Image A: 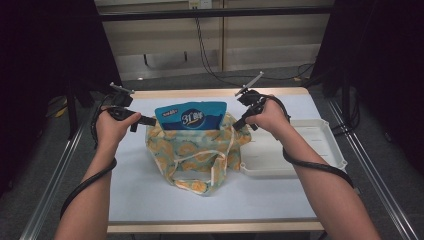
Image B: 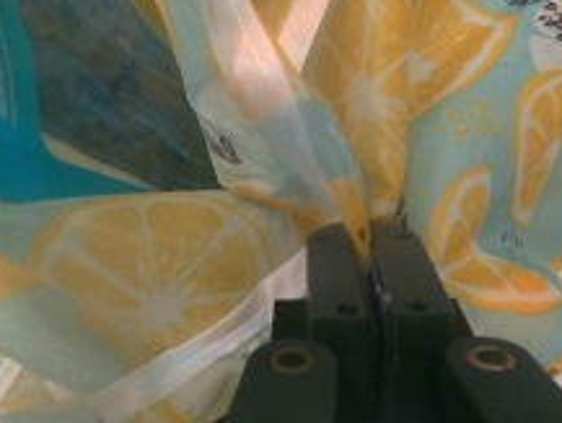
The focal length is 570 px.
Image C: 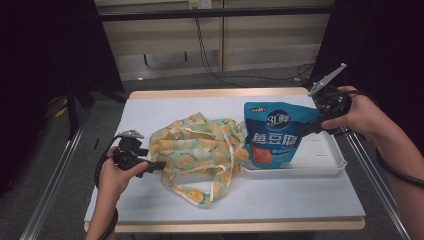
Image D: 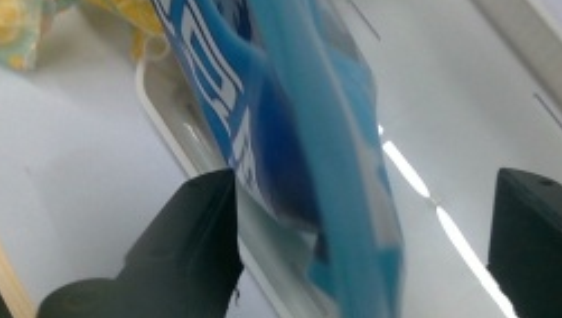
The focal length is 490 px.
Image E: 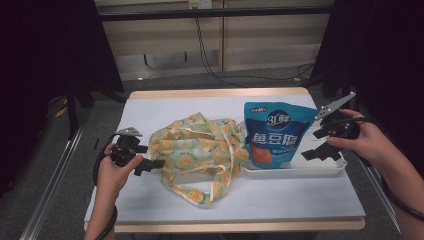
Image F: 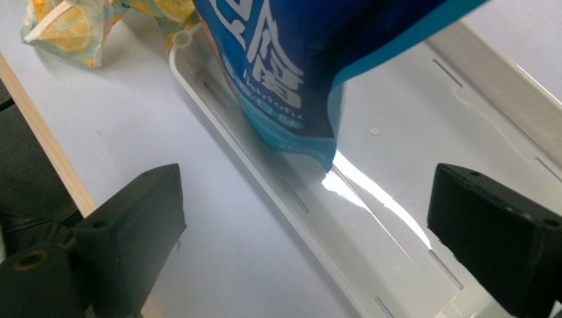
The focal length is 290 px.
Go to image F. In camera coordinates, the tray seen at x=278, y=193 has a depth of 241 millimetres.
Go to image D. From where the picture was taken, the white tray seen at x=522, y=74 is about 281 millimetres away.
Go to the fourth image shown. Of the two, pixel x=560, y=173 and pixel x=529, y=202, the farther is pixel x=560, y=173.
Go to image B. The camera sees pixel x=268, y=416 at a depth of 60 millimetres.
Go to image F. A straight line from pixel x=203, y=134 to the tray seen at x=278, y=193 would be 85 millimetres long.
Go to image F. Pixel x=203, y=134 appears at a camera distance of 257 millimetres.
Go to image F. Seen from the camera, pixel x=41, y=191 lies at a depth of 394 millimetres.
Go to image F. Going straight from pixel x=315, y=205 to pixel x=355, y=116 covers 84 millimetres.
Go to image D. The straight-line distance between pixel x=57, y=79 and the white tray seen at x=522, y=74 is 291 millimetres.
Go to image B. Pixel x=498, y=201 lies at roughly 133 millimetres from the camera.
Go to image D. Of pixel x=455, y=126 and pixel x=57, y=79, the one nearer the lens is pixel x=455, y=126.
